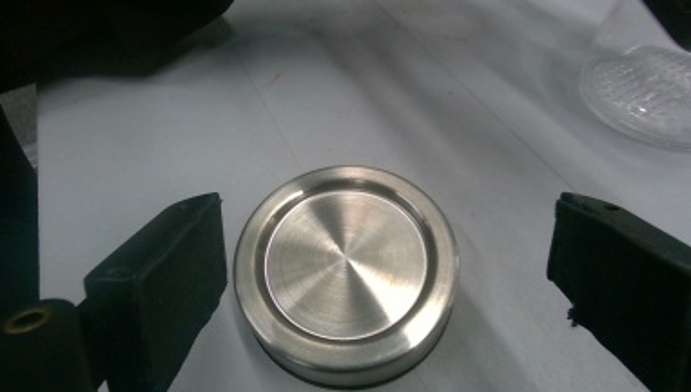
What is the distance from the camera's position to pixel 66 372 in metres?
0.054

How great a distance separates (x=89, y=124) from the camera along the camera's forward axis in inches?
7.69

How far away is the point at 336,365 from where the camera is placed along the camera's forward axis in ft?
0.358

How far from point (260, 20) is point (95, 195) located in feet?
0.452

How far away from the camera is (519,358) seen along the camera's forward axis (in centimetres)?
12.2

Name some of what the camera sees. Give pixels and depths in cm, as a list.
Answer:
- round brushed-metal lid (347,267): 12.4 cm

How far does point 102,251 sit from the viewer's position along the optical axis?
154mm

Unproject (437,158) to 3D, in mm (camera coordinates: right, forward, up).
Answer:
(40, 169, 16)

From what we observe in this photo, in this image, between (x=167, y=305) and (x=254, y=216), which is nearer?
(x=167, y=305)

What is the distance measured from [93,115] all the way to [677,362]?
235mm

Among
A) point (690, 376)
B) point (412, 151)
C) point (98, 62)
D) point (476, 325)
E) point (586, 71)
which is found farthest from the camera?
point (98, 62)

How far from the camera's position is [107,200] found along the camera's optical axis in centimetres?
16.8

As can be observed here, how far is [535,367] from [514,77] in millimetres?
139

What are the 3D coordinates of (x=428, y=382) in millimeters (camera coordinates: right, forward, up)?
(26, 120, -57)

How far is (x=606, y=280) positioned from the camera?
7.6 cm

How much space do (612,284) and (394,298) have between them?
0.190 feet

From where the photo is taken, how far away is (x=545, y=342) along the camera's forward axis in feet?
0.408

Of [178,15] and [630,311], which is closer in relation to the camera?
[630,311]
